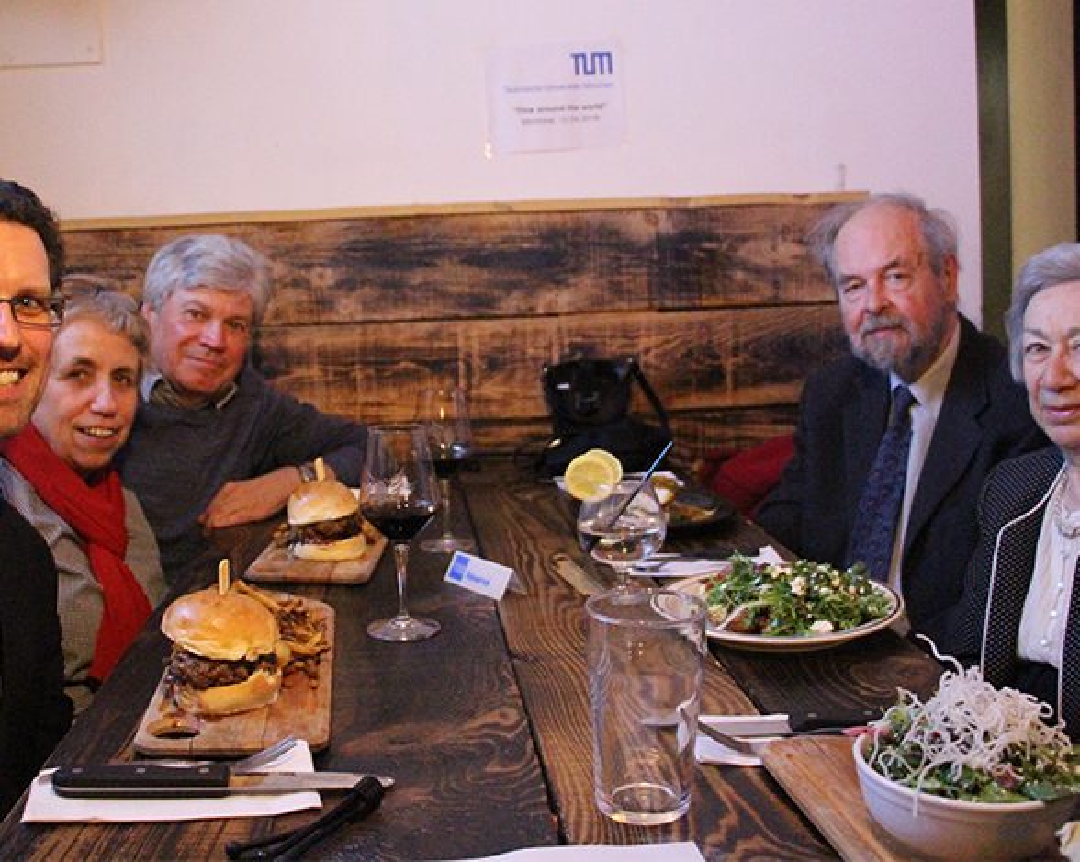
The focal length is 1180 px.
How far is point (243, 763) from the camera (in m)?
1.18
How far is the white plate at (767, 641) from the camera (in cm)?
148.6
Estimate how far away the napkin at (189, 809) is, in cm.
109.8
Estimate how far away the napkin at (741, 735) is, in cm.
123.1
